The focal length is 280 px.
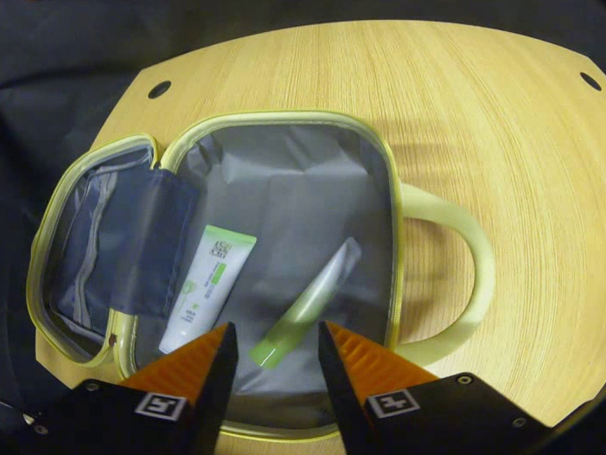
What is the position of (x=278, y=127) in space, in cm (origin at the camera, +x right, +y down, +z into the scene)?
(-2.1, -10.4, 24.1)

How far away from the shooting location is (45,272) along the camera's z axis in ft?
0.804

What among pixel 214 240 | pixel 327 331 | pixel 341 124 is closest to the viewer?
pixel 327 331

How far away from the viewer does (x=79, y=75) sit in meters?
0.406

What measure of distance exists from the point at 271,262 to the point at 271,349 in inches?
3.78

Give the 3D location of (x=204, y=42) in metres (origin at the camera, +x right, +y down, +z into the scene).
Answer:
(-0.190, -0.429, 0.426)

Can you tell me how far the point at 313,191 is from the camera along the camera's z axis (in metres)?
0.282

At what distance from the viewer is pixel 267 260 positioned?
275 millimetres

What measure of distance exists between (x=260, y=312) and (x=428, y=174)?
0.236 m

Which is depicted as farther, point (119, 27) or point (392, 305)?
point (119, 27)

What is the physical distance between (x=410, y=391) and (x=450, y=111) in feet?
1.156

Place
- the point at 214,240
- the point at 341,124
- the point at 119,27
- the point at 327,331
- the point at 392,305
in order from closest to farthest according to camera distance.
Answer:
1. the point at 327,331
2. the point at 392,305
3. the point at 341,124
4. the point at 214,240
5. the point at 119,27

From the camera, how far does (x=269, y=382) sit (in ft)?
0.739

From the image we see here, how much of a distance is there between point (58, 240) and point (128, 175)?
15.0 cm

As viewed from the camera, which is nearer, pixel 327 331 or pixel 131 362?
pixel 327 331

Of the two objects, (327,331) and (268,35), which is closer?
(327,331)

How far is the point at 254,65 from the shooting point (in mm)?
402

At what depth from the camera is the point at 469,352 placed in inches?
8.06

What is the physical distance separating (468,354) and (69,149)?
81.1 centimetres

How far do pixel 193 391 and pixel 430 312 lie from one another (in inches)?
8.53

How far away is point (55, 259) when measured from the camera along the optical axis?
0.865ft

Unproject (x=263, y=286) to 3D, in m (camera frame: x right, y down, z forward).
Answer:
(-0.038, 0.066, 0.267)

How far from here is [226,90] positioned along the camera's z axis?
396 mm
